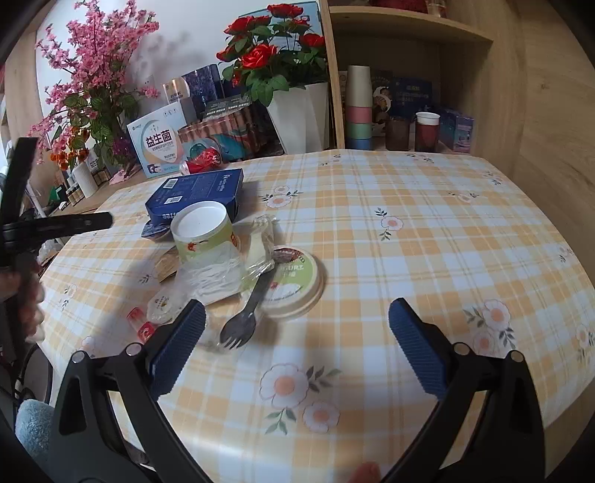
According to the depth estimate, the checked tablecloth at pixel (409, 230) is 26.7cm from the camera.
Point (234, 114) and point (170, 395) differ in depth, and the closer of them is point (170, 395).
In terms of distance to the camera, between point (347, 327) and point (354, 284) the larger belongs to point (354, 284).
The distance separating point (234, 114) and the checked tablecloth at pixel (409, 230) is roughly 47.5cm.
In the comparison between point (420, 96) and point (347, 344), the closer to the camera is point (347, 344).
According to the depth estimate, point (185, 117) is 56.4cm from the camera.
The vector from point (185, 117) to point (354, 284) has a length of 67.0cm.
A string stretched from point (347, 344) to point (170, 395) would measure 16.5cm.
